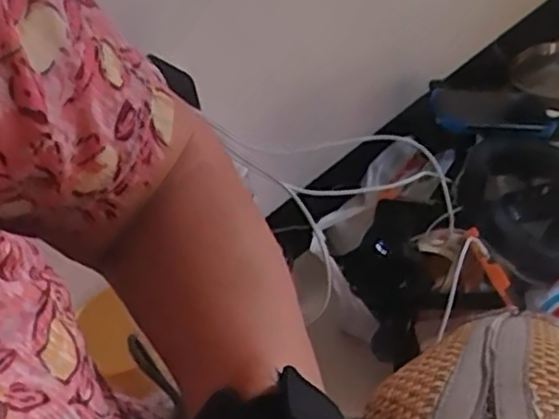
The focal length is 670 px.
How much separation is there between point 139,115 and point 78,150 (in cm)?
3.1

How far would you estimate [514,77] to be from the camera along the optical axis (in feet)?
3.747

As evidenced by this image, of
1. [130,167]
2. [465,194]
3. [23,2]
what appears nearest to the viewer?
[23,2]

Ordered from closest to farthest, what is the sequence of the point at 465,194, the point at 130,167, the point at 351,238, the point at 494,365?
the point at 130,167, the point at 494,365, the point at 465,194, the point at 351,238

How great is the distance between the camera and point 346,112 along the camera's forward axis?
1.073m

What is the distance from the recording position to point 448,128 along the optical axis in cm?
84.1

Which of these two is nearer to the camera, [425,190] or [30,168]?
[30,168]

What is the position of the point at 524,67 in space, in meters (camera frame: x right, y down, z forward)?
(0.417, -0.242, 1.120)

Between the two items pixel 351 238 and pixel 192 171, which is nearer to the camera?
pixel 192 171

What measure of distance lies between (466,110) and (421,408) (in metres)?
0.648

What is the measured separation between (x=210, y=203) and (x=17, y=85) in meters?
0.094

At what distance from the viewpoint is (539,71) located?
112.2 centimetres

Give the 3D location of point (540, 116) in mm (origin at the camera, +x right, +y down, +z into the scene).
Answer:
(344, -122, 867)

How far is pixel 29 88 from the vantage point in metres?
0.207

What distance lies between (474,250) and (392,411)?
0.433m

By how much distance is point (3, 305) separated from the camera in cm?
18.4

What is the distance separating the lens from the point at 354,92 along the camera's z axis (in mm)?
1014

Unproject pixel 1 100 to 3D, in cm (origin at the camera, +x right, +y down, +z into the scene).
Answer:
(-8.4, -3.3, 20.3)

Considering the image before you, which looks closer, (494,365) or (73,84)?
(73,84)

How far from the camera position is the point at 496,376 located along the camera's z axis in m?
0.291

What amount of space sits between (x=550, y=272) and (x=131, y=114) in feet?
2.029

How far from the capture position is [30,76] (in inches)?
8.13

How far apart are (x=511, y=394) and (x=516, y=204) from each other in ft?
2.026
